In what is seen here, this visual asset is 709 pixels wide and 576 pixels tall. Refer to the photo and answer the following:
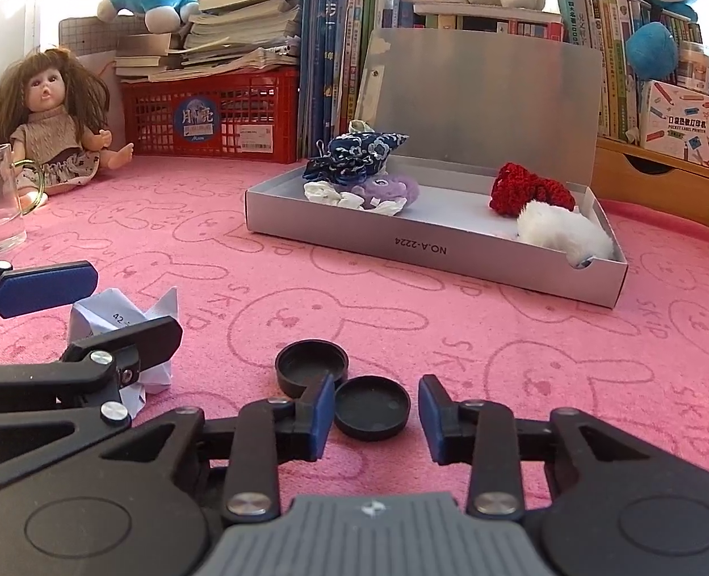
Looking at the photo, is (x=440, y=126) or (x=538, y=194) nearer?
(x=538, y=194)

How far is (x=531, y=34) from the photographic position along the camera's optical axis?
17.71 inches

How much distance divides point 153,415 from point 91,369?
0.250 feet

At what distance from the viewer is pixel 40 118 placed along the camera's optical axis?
1.477ft

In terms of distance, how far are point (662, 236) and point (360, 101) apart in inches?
16.69

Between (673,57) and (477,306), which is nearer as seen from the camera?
(477,306)

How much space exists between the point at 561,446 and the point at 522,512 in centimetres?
2.7

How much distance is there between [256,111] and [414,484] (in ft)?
1.895

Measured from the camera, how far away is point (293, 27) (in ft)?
1.674

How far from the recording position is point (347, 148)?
0.373 metres

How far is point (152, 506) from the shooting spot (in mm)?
53

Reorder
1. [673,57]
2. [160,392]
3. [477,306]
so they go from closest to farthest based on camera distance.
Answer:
1. [160,392]
2. [477,306]
3. [673,57]

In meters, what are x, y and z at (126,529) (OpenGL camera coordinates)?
(-0.033, -0.034, -0.047)

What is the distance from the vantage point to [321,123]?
0.580 meters

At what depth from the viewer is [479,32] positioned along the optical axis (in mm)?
462

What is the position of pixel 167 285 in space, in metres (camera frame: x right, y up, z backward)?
(-0.127, 0.001, -0.269)

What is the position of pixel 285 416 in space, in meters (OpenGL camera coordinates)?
(-0.017, -0.032, -0.100)

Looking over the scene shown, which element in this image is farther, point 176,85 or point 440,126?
point 176,85

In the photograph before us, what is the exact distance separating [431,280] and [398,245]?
1.43 inches

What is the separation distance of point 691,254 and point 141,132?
2.875ft

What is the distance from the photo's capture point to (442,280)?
0.283 m

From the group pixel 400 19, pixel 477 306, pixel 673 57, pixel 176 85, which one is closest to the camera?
pixel 477 306

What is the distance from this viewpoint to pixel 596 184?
0.468 meters
